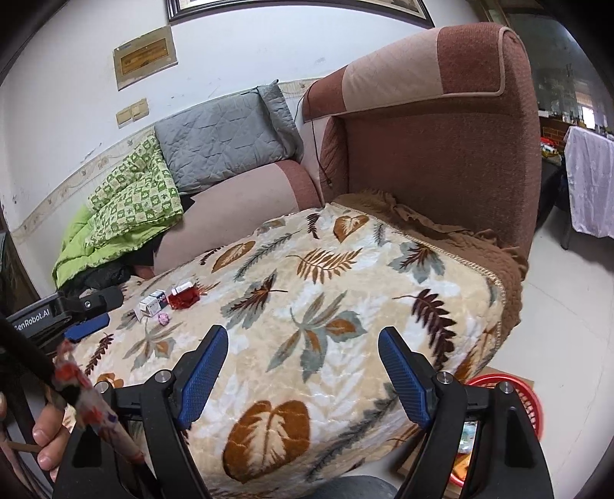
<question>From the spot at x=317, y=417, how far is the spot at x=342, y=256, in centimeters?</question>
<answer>I'd say 35.1 centimeters.</answer>
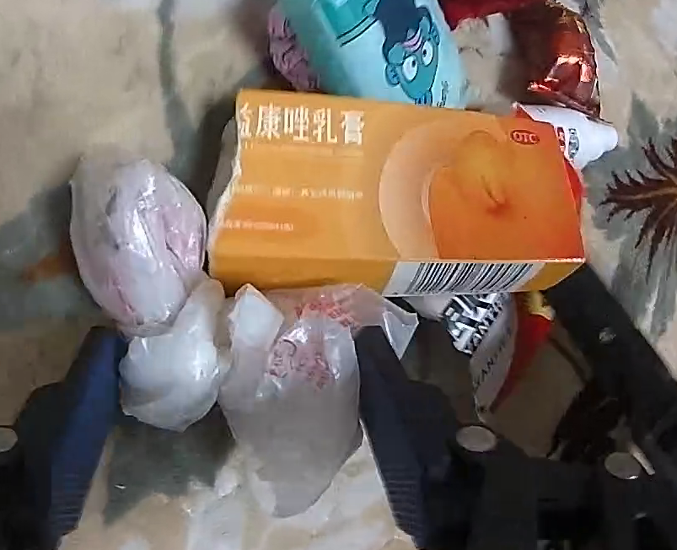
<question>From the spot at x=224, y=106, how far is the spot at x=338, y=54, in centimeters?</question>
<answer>I'd say 3.7 centimeters.</answer>
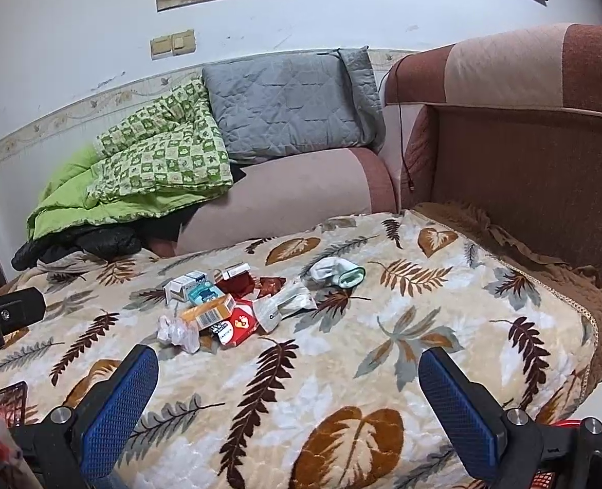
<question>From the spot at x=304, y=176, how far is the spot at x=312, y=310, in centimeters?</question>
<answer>I'd say 52.2 centimeters.</answer>
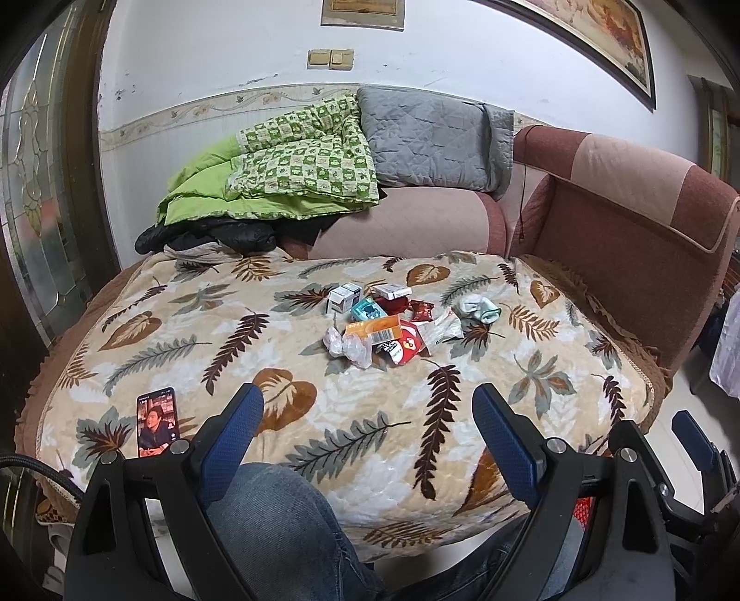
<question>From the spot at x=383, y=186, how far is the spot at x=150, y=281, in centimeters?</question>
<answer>I'd say 78.7 centimeters.</answer>
